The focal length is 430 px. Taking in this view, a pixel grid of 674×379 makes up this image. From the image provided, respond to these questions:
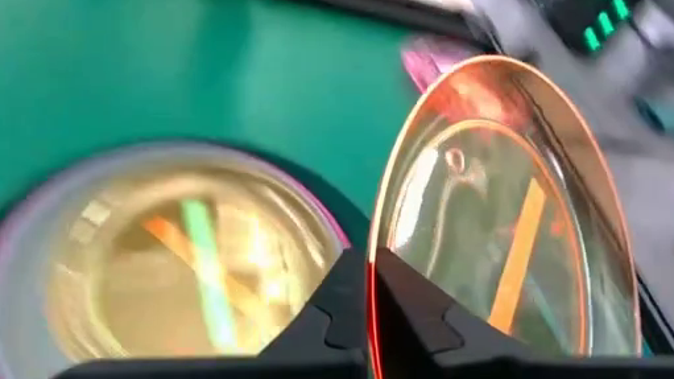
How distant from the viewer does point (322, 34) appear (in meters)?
0.491

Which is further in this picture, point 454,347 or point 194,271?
point 194,271

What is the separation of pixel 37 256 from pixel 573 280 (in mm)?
251

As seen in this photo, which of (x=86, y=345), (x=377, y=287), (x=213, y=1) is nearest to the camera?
(x=377, y=287)

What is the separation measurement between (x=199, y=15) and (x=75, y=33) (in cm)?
12.1

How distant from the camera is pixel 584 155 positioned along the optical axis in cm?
17.1

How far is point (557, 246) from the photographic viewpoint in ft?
0.544

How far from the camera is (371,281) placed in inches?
3.48

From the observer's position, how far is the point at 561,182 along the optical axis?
170mm

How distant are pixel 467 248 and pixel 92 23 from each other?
1.287 feet

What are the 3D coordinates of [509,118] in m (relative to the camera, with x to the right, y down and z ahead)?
(0.065, -0.027, 0.163)

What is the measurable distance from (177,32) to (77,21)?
3.37 inches

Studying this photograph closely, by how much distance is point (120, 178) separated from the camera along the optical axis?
0.255 m

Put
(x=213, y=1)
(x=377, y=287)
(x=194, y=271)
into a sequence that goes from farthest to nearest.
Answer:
1. (x=213, y=1)
2. (x=194, y=271)
3. (x=377, y=287)

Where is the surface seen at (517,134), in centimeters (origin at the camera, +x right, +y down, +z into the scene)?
(6.8, -2.1, 16.4)

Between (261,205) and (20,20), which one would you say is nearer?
(261,205)

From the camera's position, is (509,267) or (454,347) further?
(509,267)

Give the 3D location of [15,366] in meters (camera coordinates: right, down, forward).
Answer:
(-0.138, 0.076, 0.174)

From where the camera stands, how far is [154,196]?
257 mm

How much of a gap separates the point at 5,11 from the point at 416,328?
17.60 inches

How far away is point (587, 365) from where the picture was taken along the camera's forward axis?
0.036 metres

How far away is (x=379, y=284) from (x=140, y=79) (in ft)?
1.116

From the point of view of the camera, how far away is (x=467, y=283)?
0.140 meters
